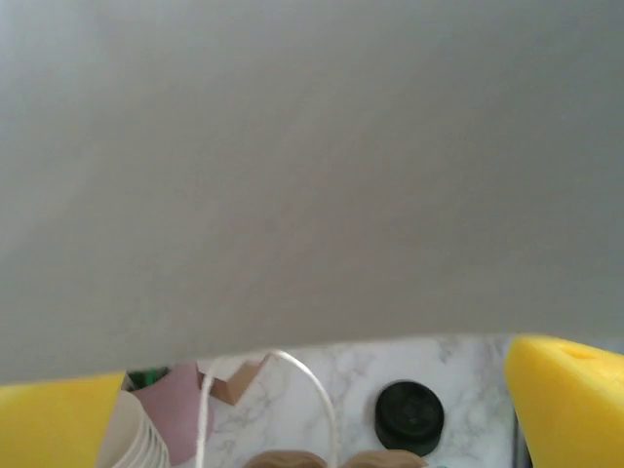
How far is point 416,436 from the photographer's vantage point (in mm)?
463

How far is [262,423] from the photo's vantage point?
53.2 cm

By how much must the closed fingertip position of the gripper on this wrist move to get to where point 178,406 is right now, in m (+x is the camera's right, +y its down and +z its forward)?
(-0.158, 0.177, 0.356)

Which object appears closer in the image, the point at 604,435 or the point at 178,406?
the point at 604,435

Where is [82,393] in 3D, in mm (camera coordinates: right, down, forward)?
(-49, 34, 81)

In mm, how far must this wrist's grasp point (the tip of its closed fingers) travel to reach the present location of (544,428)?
52

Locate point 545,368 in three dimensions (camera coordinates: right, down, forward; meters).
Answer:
(0.049, 0.028, 0.079)

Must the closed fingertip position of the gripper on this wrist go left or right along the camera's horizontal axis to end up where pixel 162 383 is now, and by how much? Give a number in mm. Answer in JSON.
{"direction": "left", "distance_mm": 165}

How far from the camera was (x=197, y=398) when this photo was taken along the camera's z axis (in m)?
0.49

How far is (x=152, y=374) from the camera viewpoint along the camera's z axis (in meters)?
0.42

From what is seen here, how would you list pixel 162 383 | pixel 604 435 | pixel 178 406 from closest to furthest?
1. pixel 604 435
2. pixel 162 383
3. pixel 178 406

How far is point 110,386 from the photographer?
91mm

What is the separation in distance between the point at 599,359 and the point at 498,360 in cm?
59.0

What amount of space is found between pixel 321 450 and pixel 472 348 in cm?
29.0

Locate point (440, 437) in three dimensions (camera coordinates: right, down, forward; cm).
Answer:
(16.5, 25.9, 47.8)

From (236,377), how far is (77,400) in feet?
1.66

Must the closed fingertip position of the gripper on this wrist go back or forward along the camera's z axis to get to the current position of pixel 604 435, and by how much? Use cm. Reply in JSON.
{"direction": "back", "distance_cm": 3.1}

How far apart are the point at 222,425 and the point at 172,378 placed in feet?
0.50

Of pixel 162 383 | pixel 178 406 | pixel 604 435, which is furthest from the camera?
pixel 178 406

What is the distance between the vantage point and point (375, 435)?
1.655 ft

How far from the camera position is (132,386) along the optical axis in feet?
1.33

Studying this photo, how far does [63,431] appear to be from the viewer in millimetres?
75

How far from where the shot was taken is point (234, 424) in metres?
0.53

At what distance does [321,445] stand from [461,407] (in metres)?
0.20

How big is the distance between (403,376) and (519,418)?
1.731 feet

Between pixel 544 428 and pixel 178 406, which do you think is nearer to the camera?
pixel 544 428
